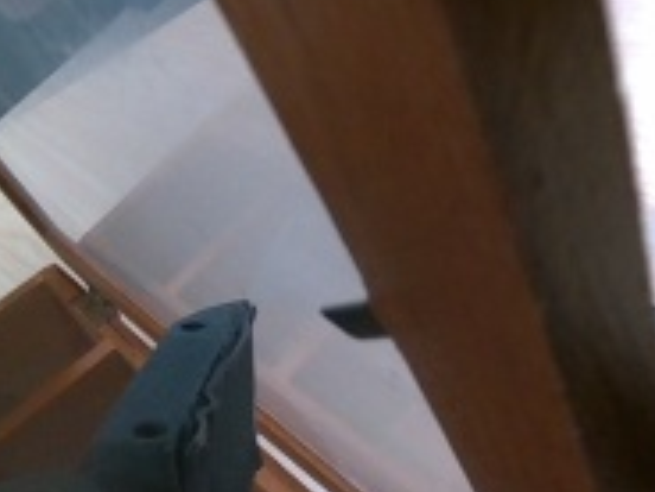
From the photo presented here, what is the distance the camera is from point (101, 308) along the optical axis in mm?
264

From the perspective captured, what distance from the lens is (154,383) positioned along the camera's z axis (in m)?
0.085

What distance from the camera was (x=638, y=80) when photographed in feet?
1.153

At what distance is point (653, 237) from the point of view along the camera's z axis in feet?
0.900

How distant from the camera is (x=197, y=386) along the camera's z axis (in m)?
0.083

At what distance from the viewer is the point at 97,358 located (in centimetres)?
24.4

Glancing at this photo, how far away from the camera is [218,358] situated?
0.090m

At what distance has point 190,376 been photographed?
8.6 cm
